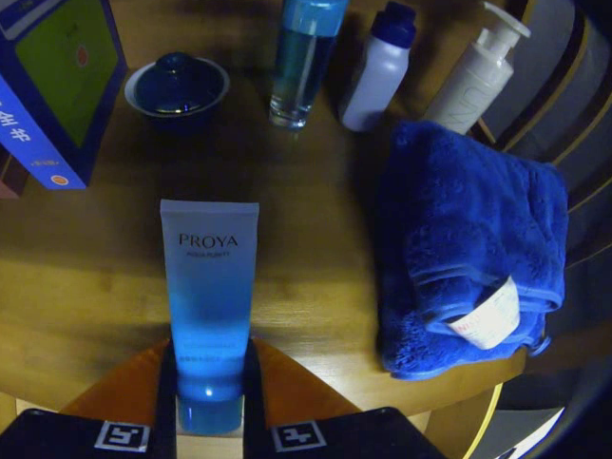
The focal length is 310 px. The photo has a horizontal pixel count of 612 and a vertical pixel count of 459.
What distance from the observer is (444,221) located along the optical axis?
5.94 inches

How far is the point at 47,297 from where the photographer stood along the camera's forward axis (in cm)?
15.2

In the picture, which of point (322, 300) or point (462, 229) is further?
point (322, 300)

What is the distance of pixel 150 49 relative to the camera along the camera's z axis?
226mm

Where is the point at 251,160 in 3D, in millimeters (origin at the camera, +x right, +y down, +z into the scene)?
(-40, -60, 227)

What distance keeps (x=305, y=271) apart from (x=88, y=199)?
0.551ft

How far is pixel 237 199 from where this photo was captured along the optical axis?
21.2cm

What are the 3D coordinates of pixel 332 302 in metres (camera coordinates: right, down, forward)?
(0.019, 0.054, 0.199)

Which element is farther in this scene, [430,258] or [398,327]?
[398,327]

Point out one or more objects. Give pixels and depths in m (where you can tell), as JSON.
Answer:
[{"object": "pump bottle", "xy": [478, 72]}, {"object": "wooden countertop", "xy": [46, 286], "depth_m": 0.155}, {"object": "dark lidded bowl", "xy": [177, 86], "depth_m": 0.190}, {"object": "folded blue towel", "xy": [468, 243], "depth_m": 0.144}, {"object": "small white bottle", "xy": [380, 67], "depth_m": 0.185}, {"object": "clear blue bottle", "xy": [304, 53]}]

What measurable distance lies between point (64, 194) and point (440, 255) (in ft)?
0.84

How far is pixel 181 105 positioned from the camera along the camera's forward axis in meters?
0.19

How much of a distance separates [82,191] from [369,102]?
0.771 feet

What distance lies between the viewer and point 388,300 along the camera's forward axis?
18.9cm

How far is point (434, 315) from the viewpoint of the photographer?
141 mm

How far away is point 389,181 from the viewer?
0.20 metres

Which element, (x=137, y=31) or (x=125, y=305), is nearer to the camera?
(x=125, y=305)

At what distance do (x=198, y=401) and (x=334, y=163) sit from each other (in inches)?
8.16
